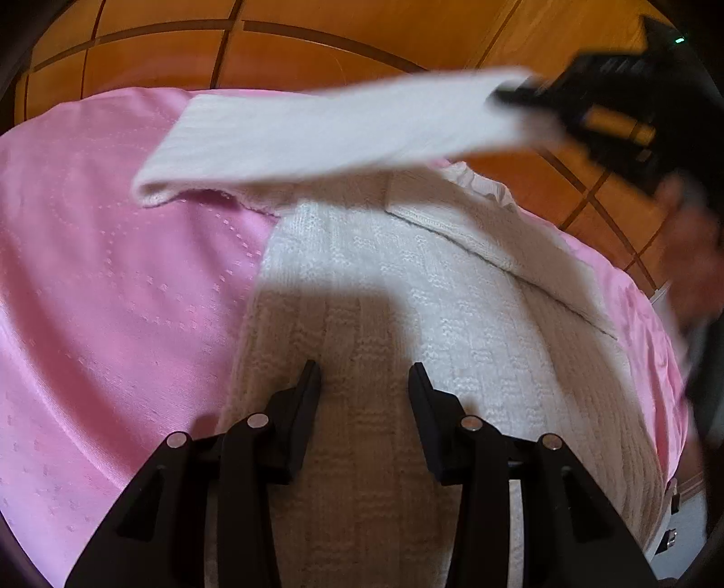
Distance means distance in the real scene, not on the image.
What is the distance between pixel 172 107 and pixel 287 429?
359mm

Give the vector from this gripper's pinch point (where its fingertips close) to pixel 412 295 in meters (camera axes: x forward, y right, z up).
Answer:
(0.032, 0.031, 0.038)

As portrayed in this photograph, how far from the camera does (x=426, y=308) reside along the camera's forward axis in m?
0.160

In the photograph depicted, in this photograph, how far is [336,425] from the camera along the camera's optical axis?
10.5 centimetres

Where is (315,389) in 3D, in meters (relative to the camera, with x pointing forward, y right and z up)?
(0.103, -0.018, -0.034)

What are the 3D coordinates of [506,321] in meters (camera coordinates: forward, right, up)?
(0.181, 0.105, -0.014)

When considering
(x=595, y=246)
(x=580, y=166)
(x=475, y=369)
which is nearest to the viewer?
(x=475, y=369)

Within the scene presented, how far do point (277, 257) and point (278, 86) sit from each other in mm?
372

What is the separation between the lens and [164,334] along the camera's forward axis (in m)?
0.094

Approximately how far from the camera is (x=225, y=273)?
0.125m

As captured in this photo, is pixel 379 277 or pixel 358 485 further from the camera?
pixel 379 277

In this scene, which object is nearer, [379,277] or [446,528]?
[446,528]

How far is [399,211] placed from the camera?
20.2 centimetres

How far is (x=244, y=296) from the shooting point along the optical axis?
12.3 centimetres

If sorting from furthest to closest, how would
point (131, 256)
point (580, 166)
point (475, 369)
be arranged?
point (580, 166) → point (475, 369) → point (131, 256)

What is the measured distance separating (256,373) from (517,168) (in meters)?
0.544

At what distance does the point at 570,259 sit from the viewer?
30.7 cm

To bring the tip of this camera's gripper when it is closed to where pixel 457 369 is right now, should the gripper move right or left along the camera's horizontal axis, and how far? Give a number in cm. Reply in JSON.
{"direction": "right", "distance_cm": 5.2}

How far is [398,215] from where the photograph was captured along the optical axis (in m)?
0.203

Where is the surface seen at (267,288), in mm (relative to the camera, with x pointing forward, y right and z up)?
(131, -46, 6)

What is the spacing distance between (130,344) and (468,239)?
9.22 inches

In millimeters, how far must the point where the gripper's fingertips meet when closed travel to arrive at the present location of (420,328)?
43

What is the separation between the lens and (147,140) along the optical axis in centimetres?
16.1

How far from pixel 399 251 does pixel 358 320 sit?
66mm

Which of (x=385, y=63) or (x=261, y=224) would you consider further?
(x=385, y=63)

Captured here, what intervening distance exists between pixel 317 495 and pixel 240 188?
173mm

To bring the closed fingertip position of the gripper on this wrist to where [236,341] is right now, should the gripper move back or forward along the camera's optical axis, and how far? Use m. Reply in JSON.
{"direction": "back", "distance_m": 0.022}
